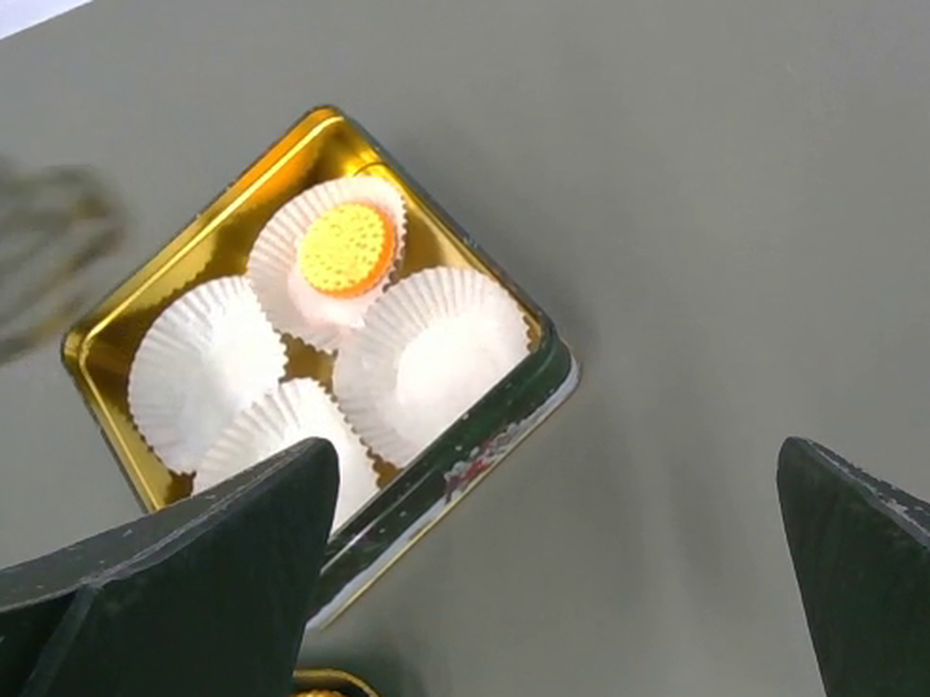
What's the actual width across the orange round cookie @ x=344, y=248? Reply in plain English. The orange round cookie @ x=344, y=248: about 0.049m.
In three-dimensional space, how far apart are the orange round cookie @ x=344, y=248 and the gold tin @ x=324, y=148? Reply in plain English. My estimate is 0.050m.
